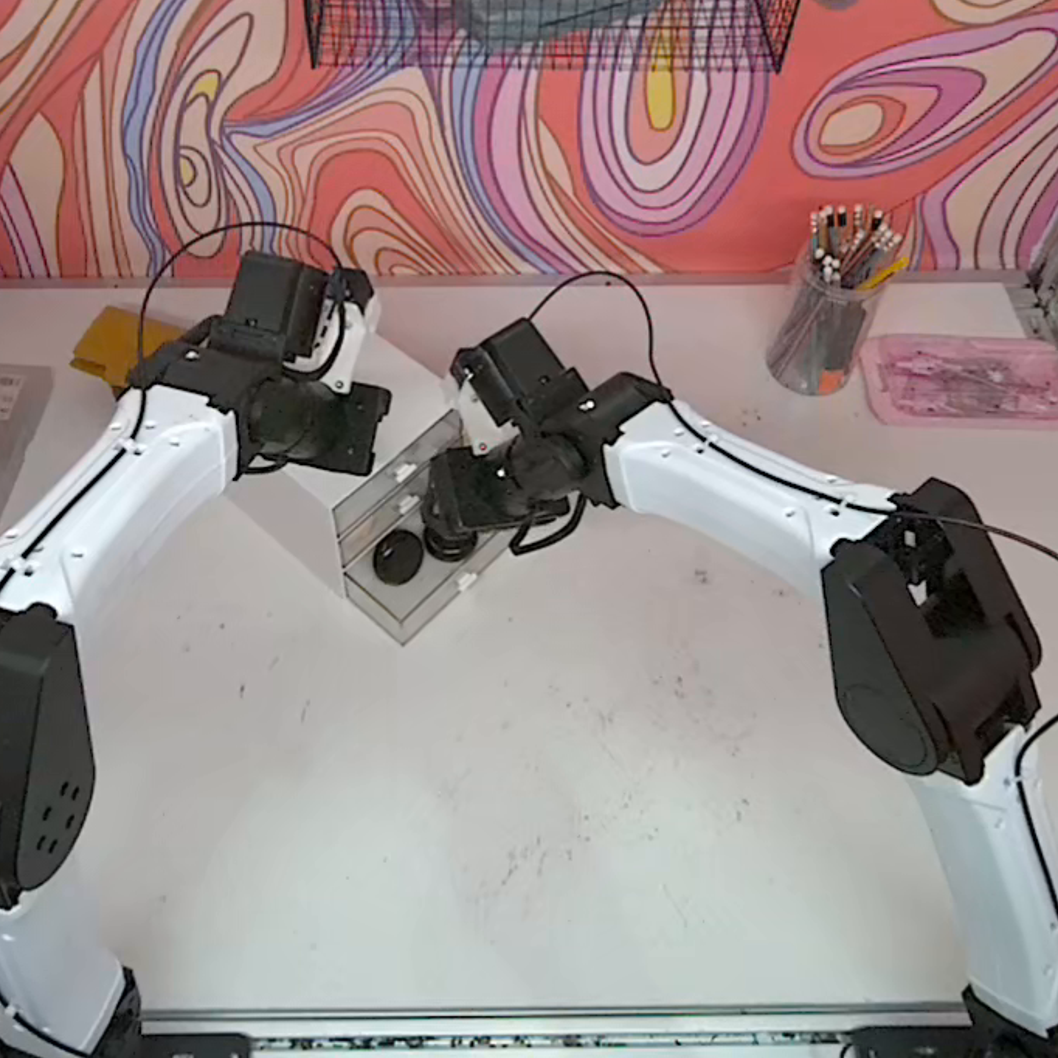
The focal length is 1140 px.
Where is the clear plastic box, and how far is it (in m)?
(6, 402), 1.090 m
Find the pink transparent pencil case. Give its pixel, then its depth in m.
(911, 380), 1.133 m
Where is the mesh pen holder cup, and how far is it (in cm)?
(821, 332), 108.4 cm
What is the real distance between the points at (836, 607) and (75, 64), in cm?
84.7
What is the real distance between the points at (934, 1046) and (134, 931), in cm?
56.4
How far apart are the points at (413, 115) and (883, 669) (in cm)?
73.4
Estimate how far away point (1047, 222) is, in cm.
122.2
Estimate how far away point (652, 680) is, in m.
0.94
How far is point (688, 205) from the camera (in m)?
1.20
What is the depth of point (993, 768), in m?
0.59
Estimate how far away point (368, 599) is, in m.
0.94
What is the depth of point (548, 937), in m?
0.82
